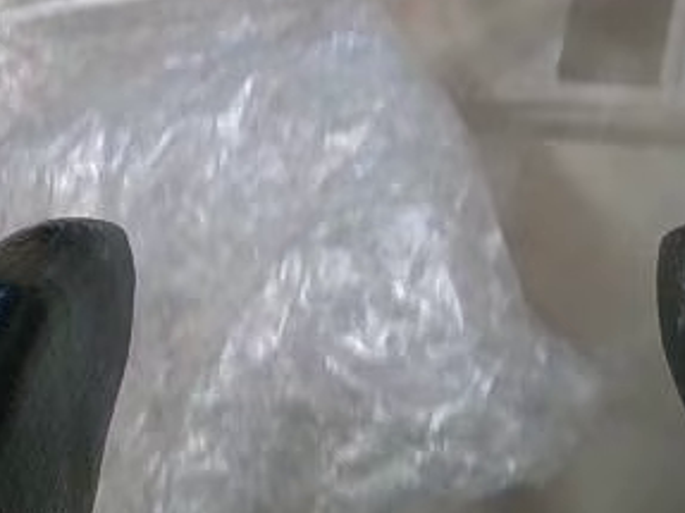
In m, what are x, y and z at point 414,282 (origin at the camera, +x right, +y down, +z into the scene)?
(0.010, 0.003, 0.139)

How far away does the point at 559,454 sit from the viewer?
0.129m

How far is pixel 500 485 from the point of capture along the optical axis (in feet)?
0.438

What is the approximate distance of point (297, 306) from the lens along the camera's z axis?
0.141m

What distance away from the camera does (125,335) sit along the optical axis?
10.4cm

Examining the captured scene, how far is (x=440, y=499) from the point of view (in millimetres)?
138

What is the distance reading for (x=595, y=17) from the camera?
15.0cm

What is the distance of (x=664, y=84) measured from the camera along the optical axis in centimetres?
13.9

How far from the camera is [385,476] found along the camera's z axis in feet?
0.464

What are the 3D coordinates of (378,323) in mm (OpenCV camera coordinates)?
(5, 9, 138)

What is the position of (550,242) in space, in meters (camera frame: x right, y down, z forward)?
(0.029, -0.002, 0.140)

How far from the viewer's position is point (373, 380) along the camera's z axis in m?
0.137
